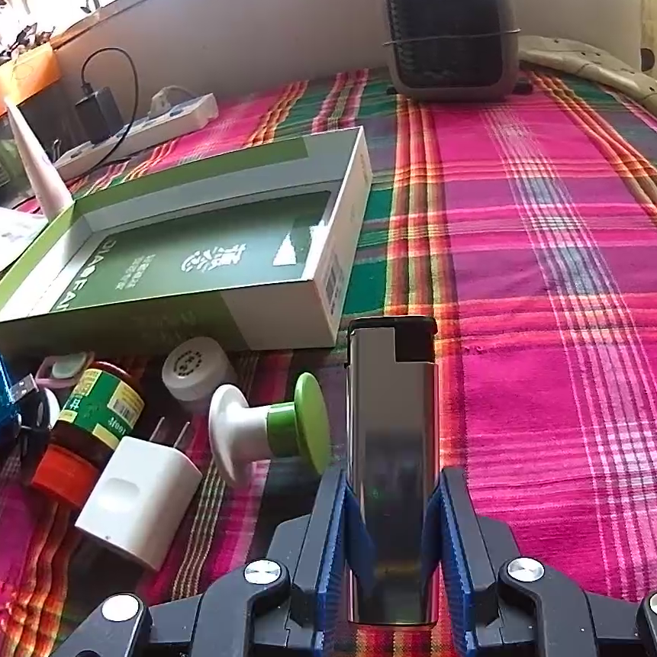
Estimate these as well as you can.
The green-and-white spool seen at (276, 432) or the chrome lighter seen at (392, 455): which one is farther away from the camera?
green-and-white spool

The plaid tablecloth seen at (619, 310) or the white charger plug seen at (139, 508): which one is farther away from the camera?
plaid tablecloth

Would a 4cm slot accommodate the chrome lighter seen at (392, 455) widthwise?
Yes.

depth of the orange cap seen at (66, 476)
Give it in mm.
136

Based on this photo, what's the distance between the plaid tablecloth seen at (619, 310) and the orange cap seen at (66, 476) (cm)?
22.4

